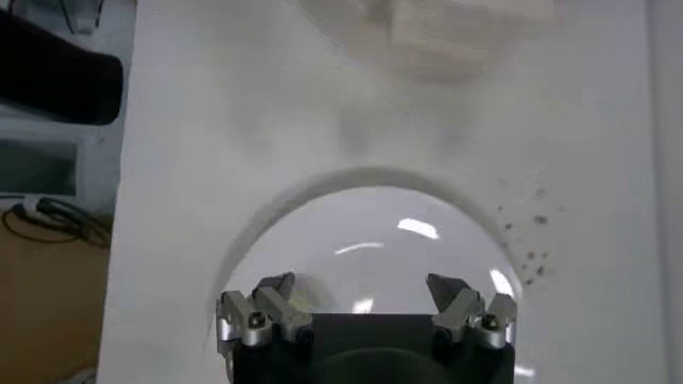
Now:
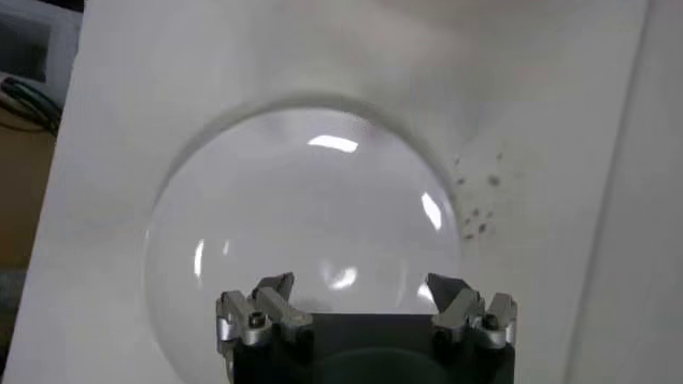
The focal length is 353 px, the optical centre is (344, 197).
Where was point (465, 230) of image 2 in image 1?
[524, 276]
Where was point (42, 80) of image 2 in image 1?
[72, 194]
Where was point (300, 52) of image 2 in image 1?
[328, 135]
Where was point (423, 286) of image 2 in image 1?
hidden
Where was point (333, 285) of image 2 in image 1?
hidden
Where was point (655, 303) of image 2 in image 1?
out of view
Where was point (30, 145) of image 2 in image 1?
[64, 255]
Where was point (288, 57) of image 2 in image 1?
[317, 142]
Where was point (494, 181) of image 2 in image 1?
[540, 220]
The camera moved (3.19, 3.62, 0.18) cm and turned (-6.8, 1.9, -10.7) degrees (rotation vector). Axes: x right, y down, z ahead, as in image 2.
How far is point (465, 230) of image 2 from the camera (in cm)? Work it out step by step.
In image 1: (524, 276)
Lens distortion: small
Corrected for the turn = (524, 276) rotated by (6.8, -1.9, 10.7) degrees = (492, 262)
Parallax in y = 262 - 230 = 32 px
Pixels from centre = 262 - 197 = 65 px
Depth = (focal length * move down - pixels from centre * move ahead) / parallax = (353 * 3.62 - 65 * 0.18) / 32 = (1277.86 - 11.7) / 32 = 1266.16 / 32 = 39.6 cm
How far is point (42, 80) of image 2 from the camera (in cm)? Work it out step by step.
In image 1: (72, 194)
Lens distortion: small
Corrected for the turn = (72, 194) rotated by (6.8, -1.9, 10.7) degrees = (58, 97)
Parallax in y = 97 - 80 = 17 px
Pixels from centre = 97 - 197 = -100 px
Depth = (focal length * move down - pixels from centre * move ahead) / parallax = (353 * 3.62 - (-100) * 0.18) / 17 = (1277.86 - (-18)) / 17 = 1295.86 / 17 = 76.2 cm
